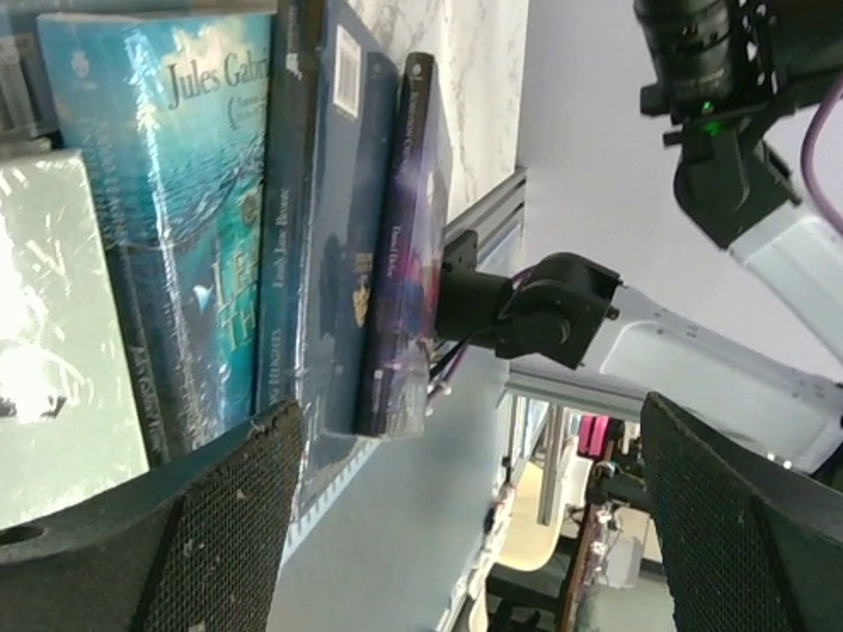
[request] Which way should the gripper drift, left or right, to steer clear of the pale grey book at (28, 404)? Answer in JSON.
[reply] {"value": "right"}
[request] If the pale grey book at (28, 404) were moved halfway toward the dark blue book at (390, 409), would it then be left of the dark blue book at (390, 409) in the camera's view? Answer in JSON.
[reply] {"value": "yes"}
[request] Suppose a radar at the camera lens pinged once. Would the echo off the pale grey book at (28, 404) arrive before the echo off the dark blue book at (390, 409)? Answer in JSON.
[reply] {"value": "yes"}
